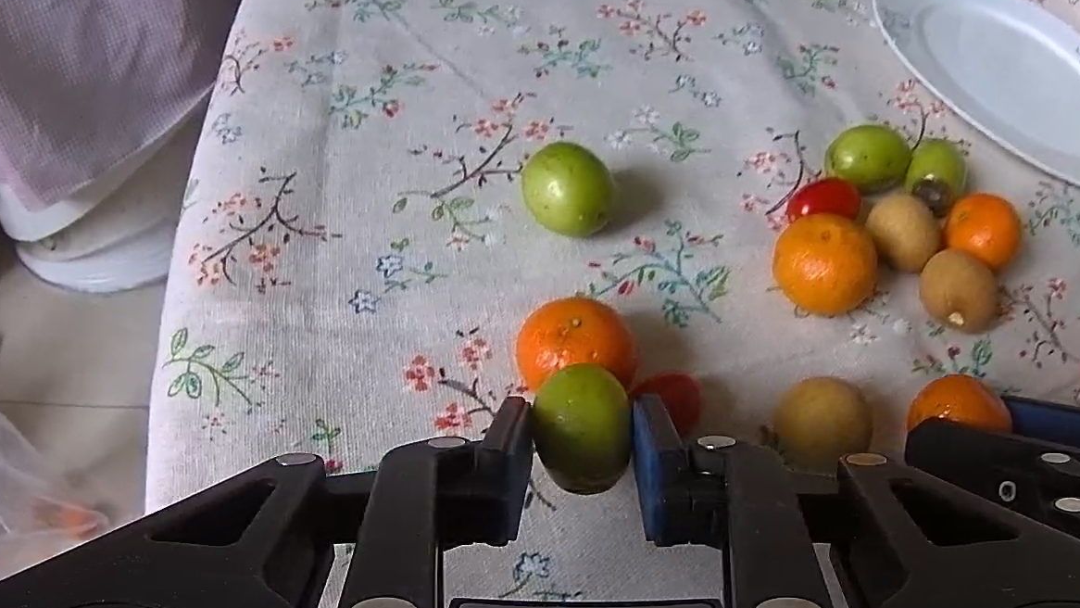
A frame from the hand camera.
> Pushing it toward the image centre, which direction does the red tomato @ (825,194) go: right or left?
Left.
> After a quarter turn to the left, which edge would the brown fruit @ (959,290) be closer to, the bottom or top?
Top.
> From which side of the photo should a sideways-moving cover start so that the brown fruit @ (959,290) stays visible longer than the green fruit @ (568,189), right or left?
Left.
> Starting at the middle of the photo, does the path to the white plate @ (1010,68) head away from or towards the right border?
Towards.
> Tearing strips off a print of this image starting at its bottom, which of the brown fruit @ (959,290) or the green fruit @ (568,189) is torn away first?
The brown fruit.
